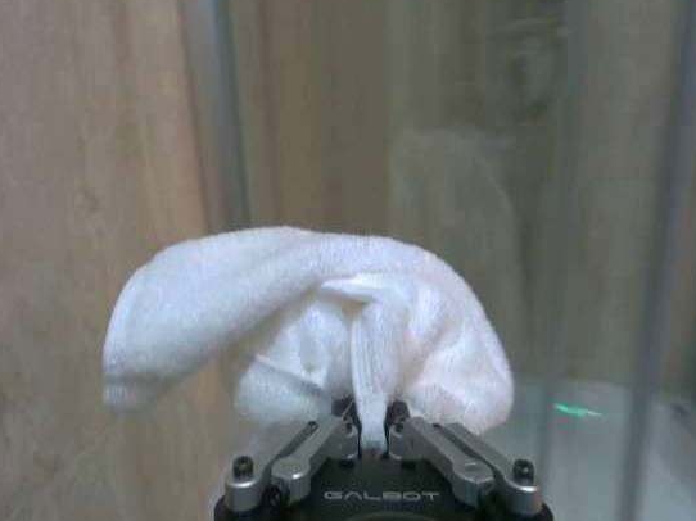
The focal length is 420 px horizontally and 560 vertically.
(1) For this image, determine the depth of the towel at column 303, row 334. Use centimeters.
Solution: Its depth is about 20.9 centimeters.
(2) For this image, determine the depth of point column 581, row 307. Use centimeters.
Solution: Its depth is about 69.9 centimeters.
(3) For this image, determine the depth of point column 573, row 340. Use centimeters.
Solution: Its depth is about 68.5 centimeters.
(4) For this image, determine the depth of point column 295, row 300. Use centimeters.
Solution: Its depth is about 20.7 centimeters.
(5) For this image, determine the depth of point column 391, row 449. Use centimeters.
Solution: Its depth is about 16.6 centimeters.
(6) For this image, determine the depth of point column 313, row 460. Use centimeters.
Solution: Its depth is about 14.1 centimeters.
